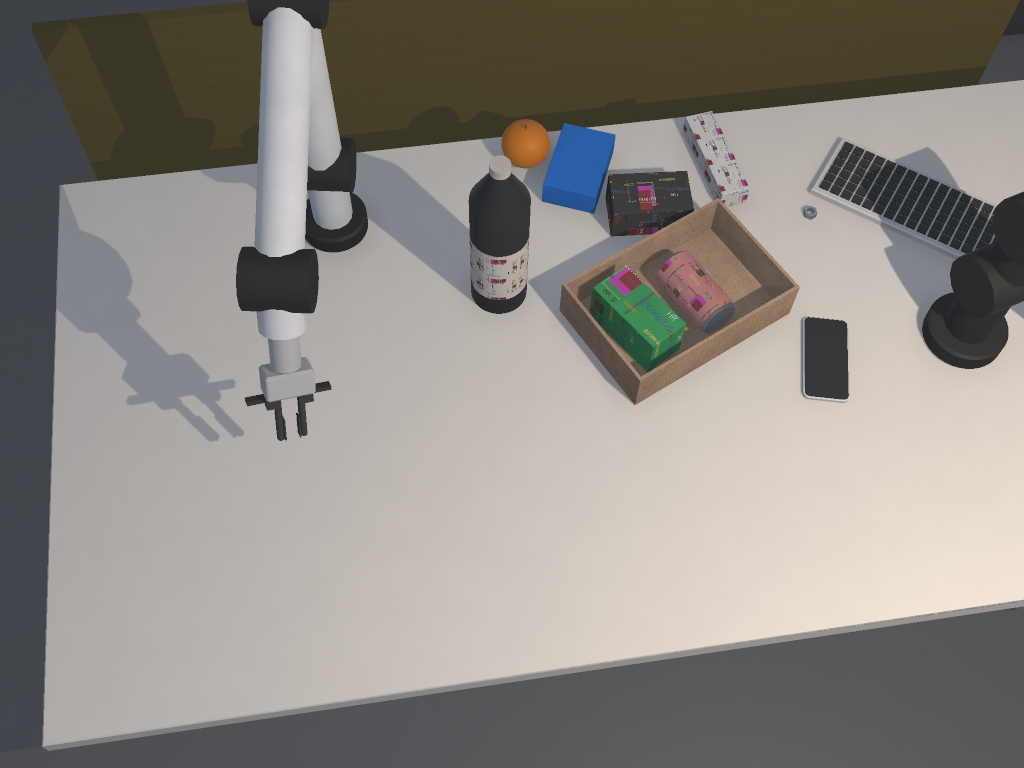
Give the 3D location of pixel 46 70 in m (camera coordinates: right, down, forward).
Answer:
(-1.261, -0.849, 3.299)

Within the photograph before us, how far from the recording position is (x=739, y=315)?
1.902 metres

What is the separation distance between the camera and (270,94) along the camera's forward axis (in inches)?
59.12

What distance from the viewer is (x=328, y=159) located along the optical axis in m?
1.783

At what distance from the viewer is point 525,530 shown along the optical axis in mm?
1727

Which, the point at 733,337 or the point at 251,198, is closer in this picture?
the point at 733,337

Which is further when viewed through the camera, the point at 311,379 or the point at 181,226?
the point at 181,226

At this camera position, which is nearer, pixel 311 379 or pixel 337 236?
pixel 311 379

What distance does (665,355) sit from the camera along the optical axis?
72.68 inches

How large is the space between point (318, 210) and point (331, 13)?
1.289ft

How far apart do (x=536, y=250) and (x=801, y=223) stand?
1.438 ft

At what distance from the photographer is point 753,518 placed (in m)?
1.741

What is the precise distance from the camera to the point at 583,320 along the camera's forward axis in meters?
1.837

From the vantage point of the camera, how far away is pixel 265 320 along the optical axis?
5.042 feet

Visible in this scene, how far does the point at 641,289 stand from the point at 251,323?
602 mm

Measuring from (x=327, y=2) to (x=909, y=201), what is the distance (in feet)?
3.314

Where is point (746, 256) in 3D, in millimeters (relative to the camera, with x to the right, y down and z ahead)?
(371, -202, 1926)
